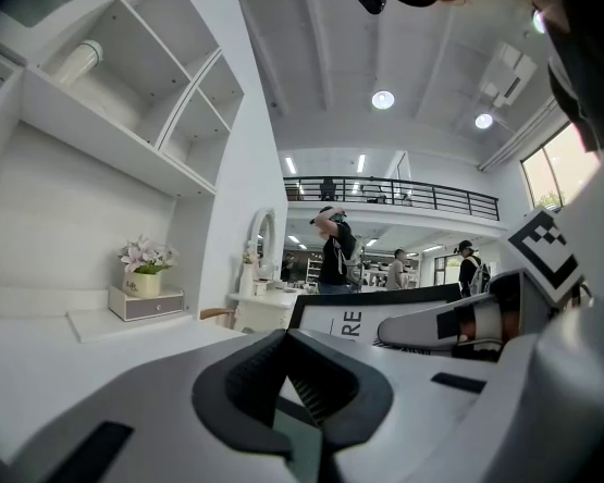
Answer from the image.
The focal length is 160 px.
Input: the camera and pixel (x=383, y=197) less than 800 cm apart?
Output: Yep.
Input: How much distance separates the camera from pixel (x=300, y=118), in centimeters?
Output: 404.4 cm.
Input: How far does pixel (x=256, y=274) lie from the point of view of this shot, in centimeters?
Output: 130.2 cm.
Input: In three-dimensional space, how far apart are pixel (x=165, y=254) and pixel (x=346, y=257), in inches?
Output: 45.5 in.
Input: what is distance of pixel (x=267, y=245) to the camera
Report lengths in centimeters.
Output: 180.9 cm.
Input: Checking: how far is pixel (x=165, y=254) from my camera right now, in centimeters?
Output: 44.1 cm.
